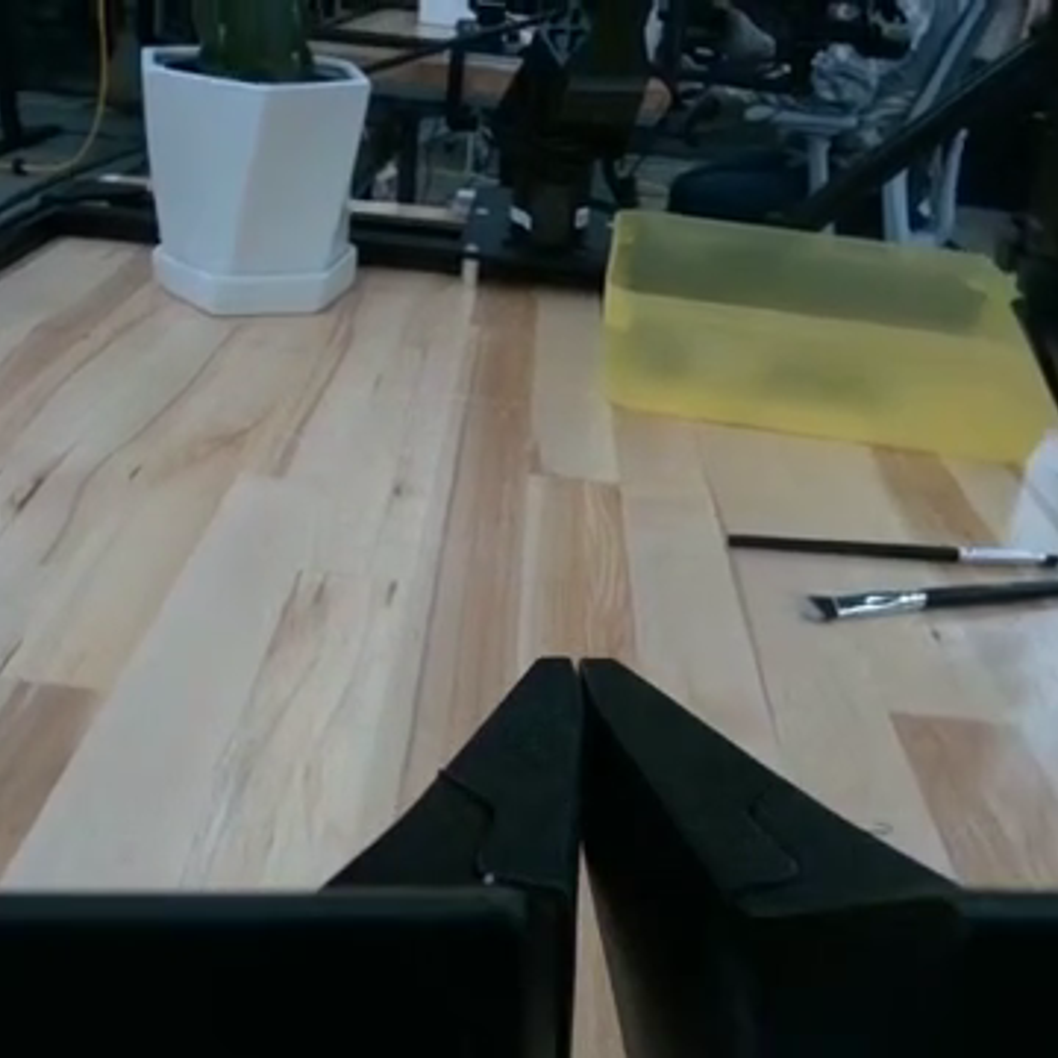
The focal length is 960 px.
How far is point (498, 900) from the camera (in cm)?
3.6
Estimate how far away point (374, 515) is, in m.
0.415
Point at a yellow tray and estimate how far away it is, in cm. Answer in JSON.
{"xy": [797, 333], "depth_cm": 48.9}
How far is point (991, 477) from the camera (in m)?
0.498
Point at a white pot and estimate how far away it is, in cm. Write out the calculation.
Pixel: (248, 142)
Opposite edges: (255, 83), (255, 312)
Size in the image = 312 − 83 = 229 px
Physical size ≈ 13.4 cm
Distance from the camera = focal length × physical size ÷ size in the image = 960 × 13.4 ÷ 229 = 56.2 cm
